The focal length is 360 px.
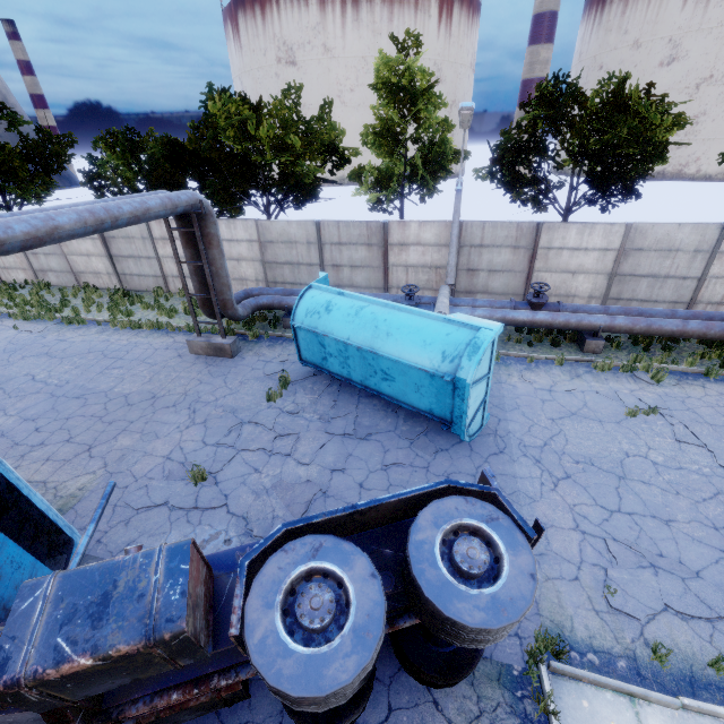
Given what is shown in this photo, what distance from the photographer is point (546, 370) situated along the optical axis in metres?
11.5

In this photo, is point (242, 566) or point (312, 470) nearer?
point (242, 566)

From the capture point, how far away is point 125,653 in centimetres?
282

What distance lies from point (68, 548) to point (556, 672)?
784cm

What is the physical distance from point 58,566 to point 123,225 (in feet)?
23.2

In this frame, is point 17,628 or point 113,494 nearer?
point 17,628

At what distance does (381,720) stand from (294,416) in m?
6.46

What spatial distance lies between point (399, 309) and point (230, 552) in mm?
6556

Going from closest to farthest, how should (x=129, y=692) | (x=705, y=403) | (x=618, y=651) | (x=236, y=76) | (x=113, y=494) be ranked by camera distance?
(x=129, y=692), (x=618, y=651), (x=113, y=494), (x=705, y=403), (x=236, y=76)

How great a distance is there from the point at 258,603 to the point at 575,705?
4.53 metres

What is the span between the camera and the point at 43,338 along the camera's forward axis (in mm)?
14711

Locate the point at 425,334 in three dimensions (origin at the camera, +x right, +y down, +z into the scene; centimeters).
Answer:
(147, -64, 830)

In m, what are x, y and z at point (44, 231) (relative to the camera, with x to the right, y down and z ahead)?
(-5.90, -2.43, 6.73)

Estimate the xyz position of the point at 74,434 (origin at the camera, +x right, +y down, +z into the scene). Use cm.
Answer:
(-757, 192, 952)

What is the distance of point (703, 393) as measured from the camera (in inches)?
404

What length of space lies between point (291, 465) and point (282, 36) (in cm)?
8227

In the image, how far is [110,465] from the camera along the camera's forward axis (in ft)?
28.0

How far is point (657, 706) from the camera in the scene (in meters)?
4.62

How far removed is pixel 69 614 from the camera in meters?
2.96

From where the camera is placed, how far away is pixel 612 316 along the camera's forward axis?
39.0ft

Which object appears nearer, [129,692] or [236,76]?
[129,692]

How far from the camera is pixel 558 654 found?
16.4 feet

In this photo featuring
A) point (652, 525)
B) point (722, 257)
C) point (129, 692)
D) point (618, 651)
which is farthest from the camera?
point (722, 257)
